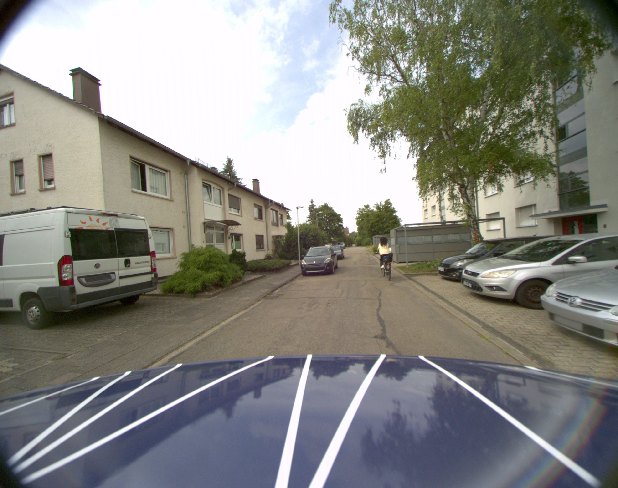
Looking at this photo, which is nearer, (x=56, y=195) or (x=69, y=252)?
(x=69, y=252)

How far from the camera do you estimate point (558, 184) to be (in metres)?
11.7

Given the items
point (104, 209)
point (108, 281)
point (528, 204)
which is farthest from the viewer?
point (528, 204)

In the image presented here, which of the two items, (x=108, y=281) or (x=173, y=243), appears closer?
(x=108, y=281)

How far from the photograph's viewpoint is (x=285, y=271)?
13.7 metres

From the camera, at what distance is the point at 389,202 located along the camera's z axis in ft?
108

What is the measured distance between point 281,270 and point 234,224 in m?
3.97

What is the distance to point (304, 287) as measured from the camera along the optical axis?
8.86 metres

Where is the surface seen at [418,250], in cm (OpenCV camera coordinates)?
(689, 24, 1386)

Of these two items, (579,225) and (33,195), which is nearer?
(33,195)

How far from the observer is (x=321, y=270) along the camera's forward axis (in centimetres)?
1063

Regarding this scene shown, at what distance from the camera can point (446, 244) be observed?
1344cm

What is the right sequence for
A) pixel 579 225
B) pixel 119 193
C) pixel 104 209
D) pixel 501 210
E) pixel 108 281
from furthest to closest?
pixel 501 210 → pixel 579 225 → pixel 119 193 → pixel 104 209 → pixel 108 281

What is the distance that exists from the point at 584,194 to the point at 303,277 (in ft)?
51.9

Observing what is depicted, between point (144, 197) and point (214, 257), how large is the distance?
4.50 meters

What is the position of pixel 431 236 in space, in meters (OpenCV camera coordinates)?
(7.60, -0.60, 13.64)

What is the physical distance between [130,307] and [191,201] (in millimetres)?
6593

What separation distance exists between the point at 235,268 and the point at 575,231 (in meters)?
17.3

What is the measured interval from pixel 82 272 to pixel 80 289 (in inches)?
14.2

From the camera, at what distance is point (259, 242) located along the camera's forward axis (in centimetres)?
1992

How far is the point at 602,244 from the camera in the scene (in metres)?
4.35

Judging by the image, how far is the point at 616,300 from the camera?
2.69 metres

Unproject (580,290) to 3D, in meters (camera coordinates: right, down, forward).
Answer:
(4.04, 0.66, 3.24)
